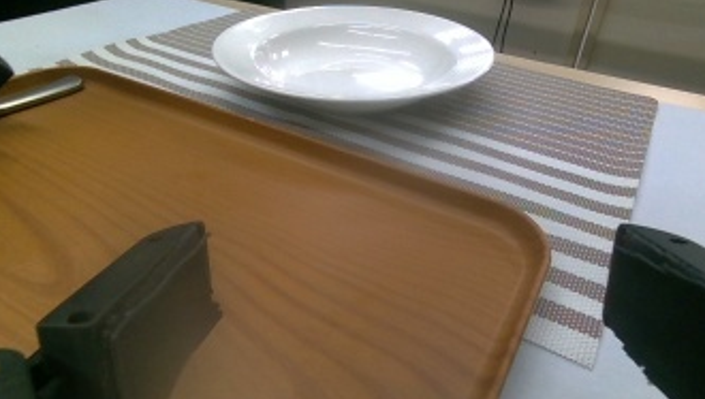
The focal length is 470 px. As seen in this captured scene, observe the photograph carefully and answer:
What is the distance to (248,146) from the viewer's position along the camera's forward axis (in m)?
0.285

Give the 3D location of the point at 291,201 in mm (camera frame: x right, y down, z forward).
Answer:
(-31, 1, 240)

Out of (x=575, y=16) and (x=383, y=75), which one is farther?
(x=575, y=16)

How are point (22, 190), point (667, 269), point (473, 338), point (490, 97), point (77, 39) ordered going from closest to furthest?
1. point (667, 269)
2. point (473, 338)
3. point (22, 190)
4. point (490, 97)
5. point (77, 39)

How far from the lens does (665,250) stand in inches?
3.24

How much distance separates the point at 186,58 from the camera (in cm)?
41.6

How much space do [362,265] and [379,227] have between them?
2.8cm

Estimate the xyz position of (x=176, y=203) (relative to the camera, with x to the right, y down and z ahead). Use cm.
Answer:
(-8.9, 0.2, 23.8)

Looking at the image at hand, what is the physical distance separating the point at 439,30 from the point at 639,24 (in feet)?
3.617

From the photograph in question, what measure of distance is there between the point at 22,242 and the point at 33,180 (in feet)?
0.180

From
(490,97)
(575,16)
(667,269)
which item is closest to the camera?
(667,269)

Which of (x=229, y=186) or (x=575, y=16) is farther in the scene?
(x=575, y=16)

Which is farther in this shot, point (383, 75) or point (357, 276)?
point (383, 75)

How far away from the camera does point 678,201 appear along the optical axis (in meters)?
0.254

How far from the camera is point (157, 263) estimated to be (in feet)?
0.239

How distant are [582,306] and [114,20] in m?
0.524

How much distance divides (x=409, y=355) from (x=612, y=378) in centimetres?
7.5

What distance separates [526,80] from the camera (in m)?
0.395

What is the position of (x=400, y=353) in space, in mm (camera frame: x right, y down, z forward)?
(18, 56, 168)

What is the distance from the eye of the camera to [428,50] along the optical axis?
38.7 cm

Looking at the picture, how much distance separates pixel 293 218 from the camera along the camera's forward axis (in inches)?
9.04

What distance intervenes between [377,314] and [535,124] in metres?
0.212

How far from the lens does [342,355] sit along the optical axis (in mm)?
167
